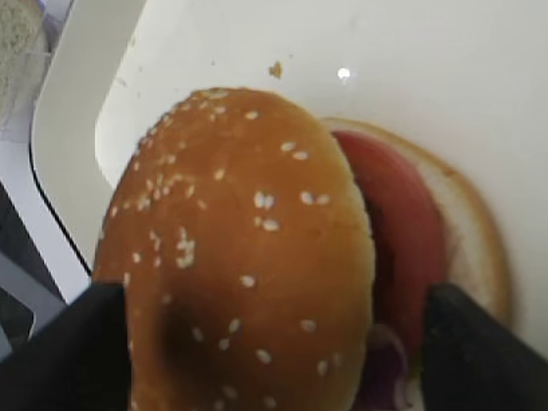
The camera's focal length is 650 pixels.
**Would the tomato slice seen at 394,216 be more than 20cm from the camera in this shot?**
No.

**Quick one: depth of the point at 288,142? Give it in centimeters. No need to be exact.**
The depth is 13cm.

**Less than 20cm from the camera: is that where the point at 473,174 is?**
Yes.

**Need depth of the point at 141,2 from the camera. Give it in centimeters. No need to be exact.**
Roughly 25cm from the viewpoint.

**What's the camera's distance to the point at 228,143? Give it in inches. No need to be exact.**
5in from the camera.

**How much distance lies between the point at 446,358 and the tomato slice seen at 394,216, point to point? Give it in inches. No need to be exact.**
Around 2in, point to point.

